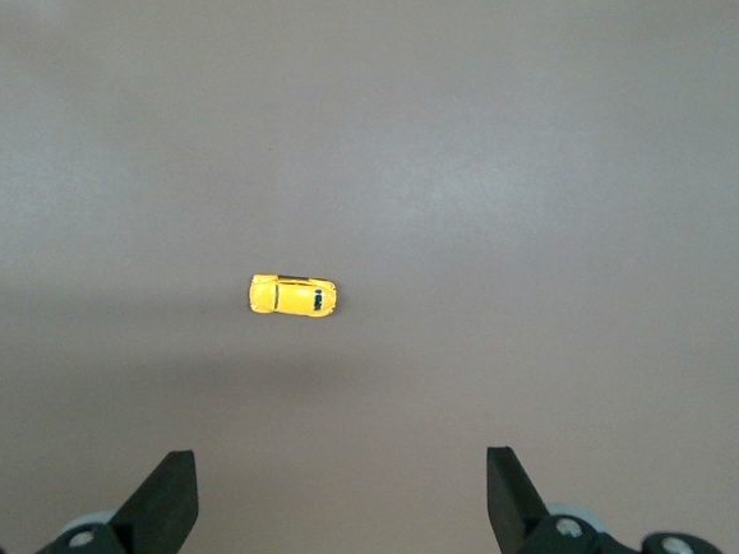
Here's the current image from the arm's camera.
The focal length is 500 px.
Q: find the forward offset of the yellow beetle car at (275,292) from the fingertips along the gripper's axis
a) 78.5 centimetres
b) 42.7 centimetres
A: b) 42.7 centimetres
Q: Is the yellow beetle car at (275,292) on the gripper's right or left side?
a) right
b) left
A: b) left
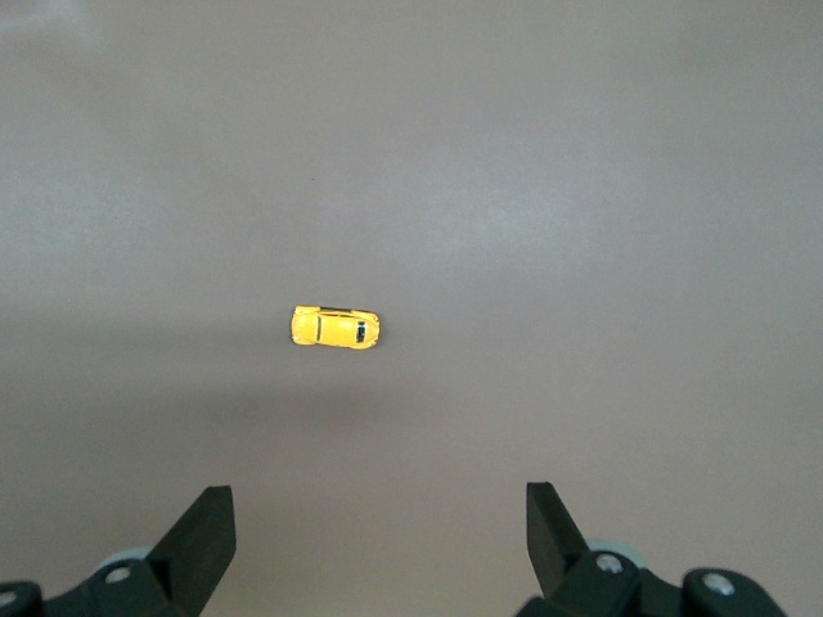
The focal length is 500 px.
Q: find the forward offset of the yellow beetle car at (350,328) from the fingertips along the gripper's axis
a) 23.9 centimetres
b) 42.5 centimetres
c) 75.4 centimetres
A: b) 42.5 centimetres
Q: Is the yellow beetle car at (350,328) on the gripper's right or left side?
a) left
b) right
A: a) left
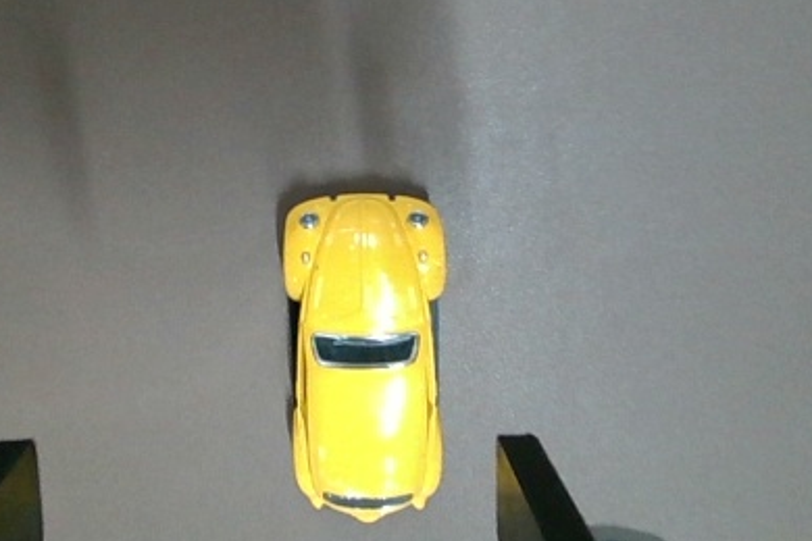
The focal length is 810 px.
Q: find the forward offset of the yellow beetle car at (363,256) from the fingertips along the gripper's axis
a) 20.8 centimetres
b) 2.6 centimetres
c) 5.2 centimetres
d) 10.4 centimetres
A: c) 5.2 centimetres
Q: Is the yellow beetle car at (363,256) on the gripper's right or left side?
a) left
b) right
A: b) right
